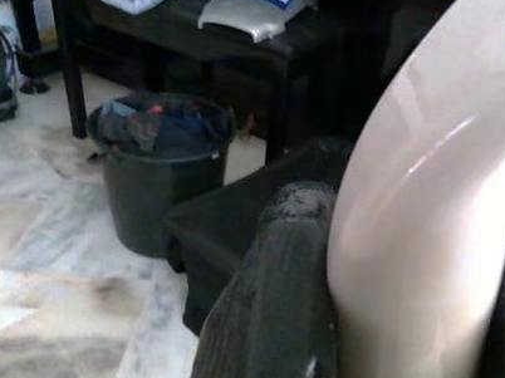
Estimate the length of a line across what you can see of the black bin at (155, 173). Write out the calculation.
Actual size ≈ 23.4 cm
Opposite edges: (107, 187), (226, 153)
Size in the image = √((226 - 107)² + (187 - 153)²) = 124 px
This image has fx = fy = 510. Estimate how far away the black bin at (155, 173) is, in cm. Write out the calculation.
Distance = focal length · actual size / size in the image = 510 · 23.4 / 124 = 96.2 cm
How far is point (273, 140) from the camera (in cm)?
104.8
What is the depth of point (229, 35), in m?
0.926
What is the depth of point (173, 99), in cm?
103.0
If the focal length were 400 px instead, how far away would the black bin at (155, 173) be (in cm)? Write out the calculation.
Distance = focal length · actual size / size in the image = 400 · 23.4 / 124 = 75.5 cm
